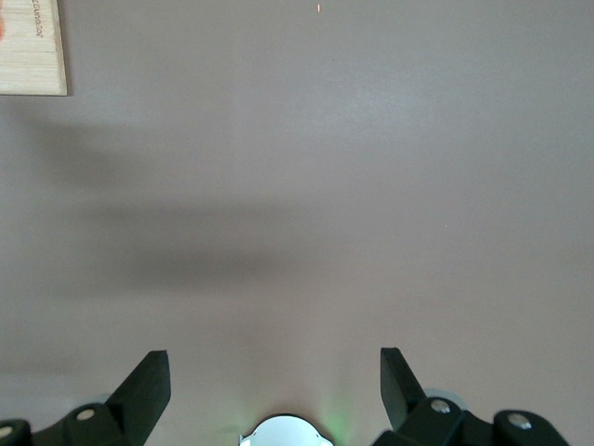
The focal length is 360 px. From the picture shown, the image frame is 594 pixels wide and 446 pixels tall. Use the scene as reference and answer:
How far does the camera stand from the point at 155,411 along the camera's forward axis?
0.136 meters

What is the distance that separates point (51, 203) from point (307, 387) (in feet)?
1.926

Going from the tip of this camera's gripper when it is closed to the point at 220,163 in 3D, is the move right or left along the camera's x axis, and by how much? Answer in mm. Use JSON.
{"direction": "left", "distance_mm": 123}

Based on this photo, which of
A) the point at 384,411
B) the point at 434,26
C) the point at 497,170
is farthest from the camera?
the point at 384,411

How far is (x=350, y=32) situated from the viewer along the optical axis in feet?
1.833

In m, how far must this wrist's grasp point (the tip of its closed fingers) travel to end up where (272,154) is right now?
0.477

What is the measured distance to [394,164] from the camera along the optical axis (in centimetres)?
60.4

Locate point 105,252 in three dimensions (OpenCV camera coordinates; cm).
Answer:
(-35.5, 5.1, 65.3)

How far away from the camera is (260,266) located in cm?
65.0

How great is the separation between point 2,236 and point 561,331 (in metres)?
1.049

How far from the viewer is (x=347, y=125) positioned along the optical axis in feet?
1.940

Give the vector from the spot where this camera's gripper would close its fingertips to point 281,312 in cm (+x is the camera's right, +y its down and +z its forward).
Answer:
(-2.2, 10.4, 50.6)

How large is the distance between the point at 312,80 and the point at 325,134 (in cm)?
8.7

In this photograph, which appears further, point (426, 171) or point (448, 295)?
point (448, 295)

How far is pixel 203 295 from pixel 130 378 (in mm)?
559

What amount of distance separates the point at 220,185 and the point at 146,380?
0.514 meters

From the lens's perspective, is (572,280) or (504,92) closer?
(504,92)

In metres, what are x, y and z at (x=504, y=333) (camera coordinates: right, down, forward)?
(0.384, 0.203, 0.667)

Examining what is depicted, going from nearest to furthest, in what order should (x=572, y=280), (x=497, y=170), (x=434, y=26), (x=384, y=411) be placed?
(x=434, y=26), (x=497, y=170), (x=572, y=280), (x=384, y=411)

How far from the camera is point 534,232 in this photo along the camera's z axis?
623 mm

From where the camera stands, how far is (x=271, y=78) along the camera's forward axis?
57.8cm

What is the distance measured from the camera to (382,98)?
1.904ft

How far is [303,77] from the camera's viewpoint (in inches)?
22.69

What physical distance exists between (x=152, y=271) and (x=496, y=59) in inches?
26.92

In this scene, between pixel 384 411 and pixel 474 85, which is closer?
pixel 474 85

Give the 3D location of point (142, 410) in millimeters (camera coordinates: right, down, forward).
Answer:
(-55, 65, 124)

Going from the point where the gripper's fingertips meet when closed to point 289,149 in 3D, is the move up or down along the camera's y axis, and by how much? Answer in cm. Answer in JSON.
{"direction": "up", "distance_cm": 18.6}
